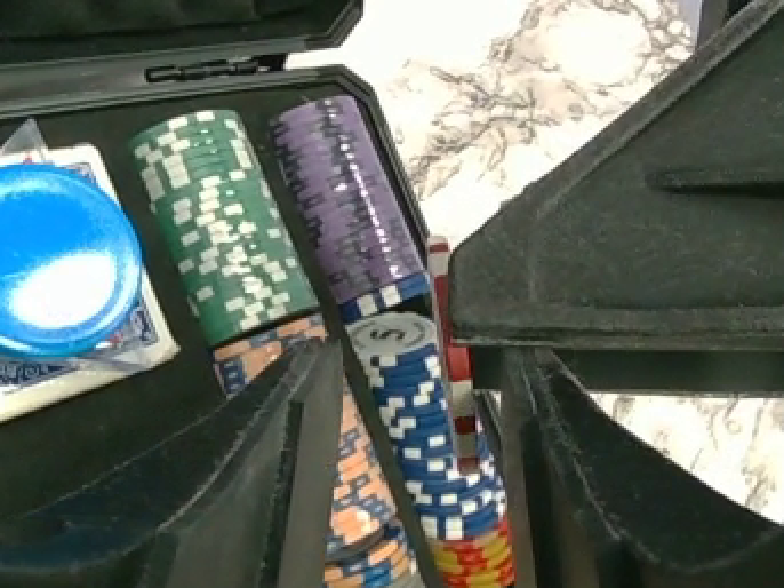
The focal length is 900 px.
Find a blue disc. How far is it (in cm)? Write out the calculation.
Pixel: (33, 248)
Edge pixels: (36, 165), (36, 358)
Size in pixels = 358 - 165 = 193 px
Physical size ≈ 4.8 cm
Distance from the camera = focal length * physical size / size in pixels = 900 * 4.8 / 193 = 22.4 cm
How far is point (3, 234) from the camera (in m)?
0.213
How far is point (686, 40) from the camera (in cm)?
67.1
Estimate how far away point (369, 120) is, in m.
0.346
